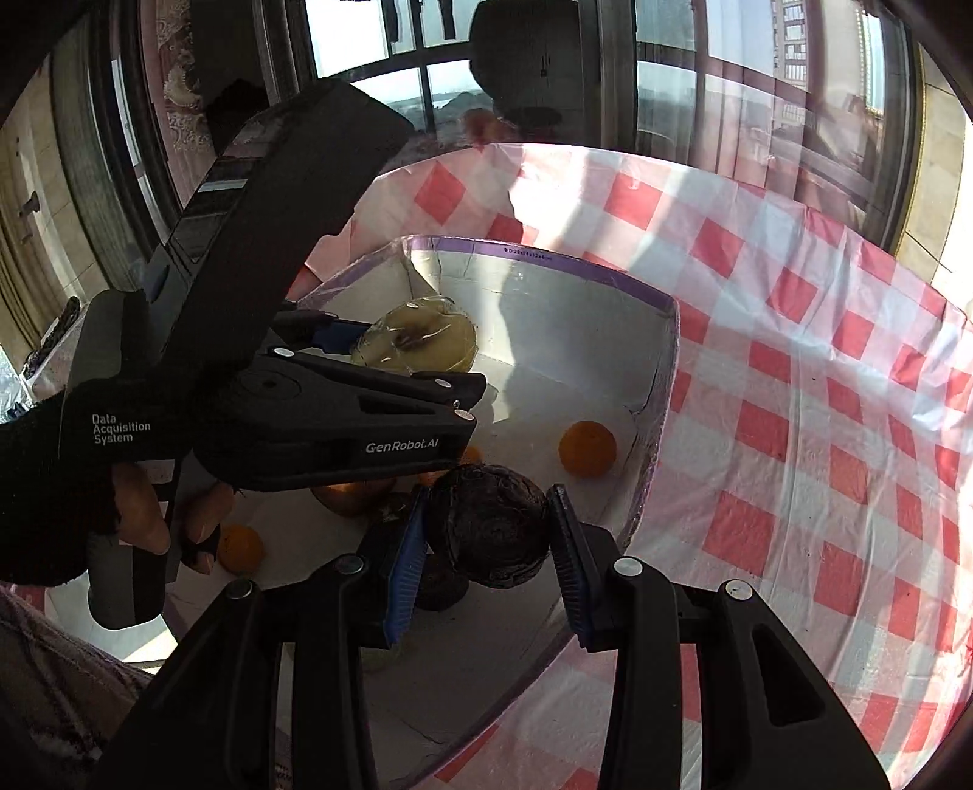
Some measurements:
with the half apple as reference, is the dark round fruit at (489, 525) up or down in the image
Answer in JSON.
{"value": "down"}
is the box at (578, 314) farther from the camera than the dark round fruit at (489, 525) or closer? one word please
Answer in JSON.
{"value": "farther"}
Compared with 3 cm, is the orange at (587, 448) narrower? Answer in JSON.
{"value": false}
